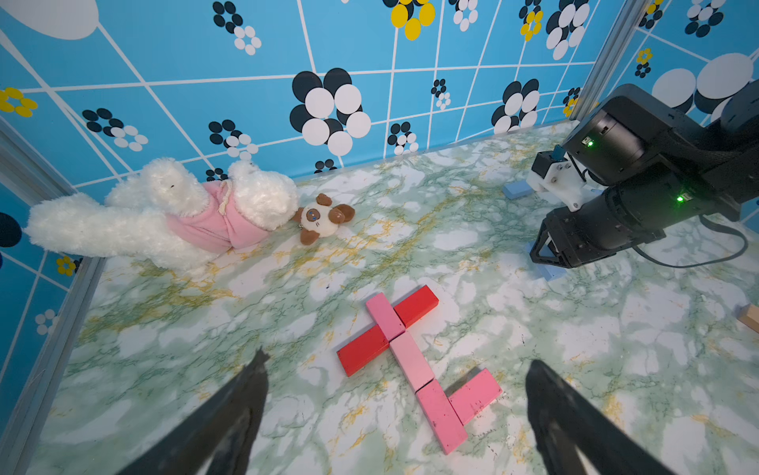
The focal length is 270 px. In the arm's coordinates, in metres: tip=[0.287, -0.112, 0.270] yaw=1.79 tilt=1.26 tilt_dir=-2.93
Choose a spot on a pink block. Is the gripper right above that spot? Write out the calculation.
Pink block: at (475, 394)
Spot straight below the gripper: (385, 463)
Gap right in the picture ≈ 0.105 m
Gap up in the picture ≈ 0.057 m
Picture right, in the arm's axes = (cos(yaw), sin(yaw)) = (cos(1.79), sin(1.79)) = (-0.217, 0.976)
Picture up, in the arm's axes = (-sin(yaw), cos(yaw)) = (-0.976, -0.217)
Move = gap right × picture right + gap up × picture up = 0.105 × (-0.217, 0.976) + 0.057 × (-0.976, -0.217) = (-0.078, 0.090) m
Target = tip + move = (0.287, -0.112) + (-0.078, 0.090) = (0.209, -0.022) m
Length of the move = √((-0.078)² + 0.090²) = 0.119 m
Lined up (within 0.02 m)? 0.119 ≥ 0.02, so no
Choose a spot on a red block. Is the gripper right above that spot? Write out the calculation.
Red block: at (418, 303)
Spot straight below the gripper: (385, 463)
Gap right in the picture ≈ 0.046 m
Gap up in the picture ≈ 0.163 m
Picture right, in the arm's axes = (cos(yaw), sin(yaw)) = (cos(1.79), sin(1.79)) = (-0.217, 0.976)
Picture up, in the arm's axes = (-sin(yaw), cos(yaw)) = (-0.976, -0.217)
Move = gap right × picture right + gap up × picture up = 0.046 × (-0.217, 0.976) + 0.163 × (-0.976, -0.217) = (-0.169, 0.010) m
Target = tip + move = (0.287, -0.112) + (-0.169, 0.010) = (0.118, -0.102) m
Length of the move = √((-0.169)² + 0.010²) = 0.169 m
Lined up (within 0.02 m)? 0.169 ≥ 0.02, so no
